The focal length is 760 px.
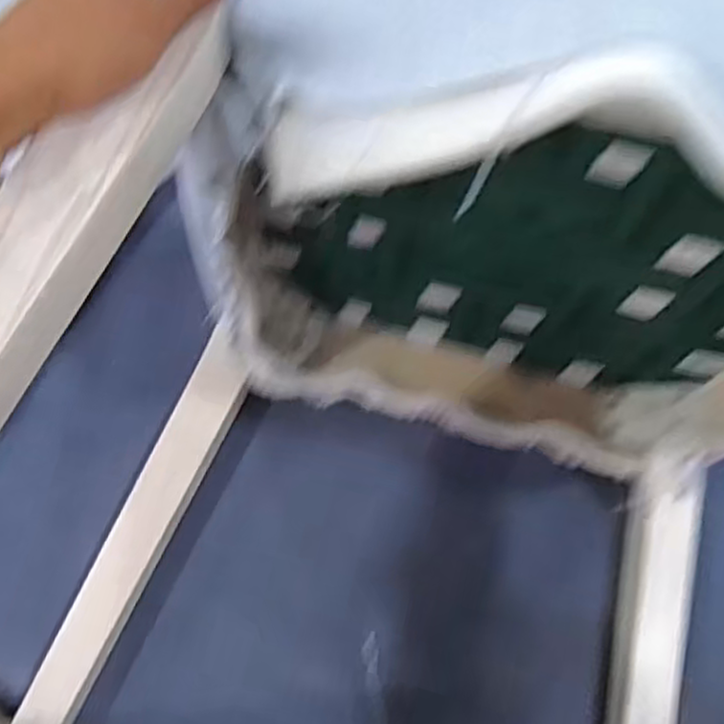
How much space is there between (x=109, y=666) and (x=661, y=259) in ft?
1.77

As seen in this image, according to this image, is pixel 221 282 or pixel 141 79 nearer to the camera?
pixel 141 79

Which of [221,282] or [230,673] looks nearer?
[221,282]

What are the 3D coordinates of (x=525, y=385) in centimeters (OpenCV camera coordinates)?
(14.9, 2.3, 74.5)

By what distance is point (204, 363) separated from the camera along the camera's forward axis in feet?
2.30

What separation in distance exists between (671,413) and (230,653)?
43.2cm

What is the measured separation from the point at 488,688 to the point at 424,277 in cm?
35.0

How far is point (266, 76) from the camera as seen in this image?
0.36 metres

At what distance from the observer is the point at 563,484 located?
2.372ft

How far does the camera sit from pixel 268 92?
0.37 metres

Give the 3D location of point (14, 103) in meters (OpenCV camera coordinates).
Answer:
(-0.140, -0.103, 0.289)

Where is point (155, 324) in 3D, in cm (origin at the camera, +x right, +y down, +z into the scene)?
(-20.4, -3.6, 72.2)

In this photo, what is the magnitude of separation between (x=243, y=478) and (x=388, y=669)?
8.21 inches

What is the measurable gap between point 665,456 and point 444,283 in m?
0.23

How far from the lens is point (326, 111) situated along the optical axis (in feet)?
1.15

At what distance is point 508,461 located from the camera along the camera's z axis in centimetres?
71.9

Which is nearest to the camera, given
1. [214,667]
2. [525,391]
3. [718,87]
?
[718,87]

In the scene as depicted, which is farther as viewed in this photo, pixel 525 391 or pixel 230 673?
pixel 525 391

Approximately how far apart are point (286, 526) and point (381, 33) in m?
0.47

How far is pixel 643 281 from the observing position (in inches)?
22.86

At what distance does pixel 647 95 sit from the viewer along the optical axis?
11.75 inches

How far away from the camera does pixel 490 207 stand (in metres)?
0.54

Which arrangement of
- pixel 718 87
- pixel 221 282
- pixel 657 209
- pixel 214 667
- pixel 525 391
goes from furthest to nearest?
pixel 525 391, pixel 214 667, pixel 221 282, pixel 657 209, pixel 718 87
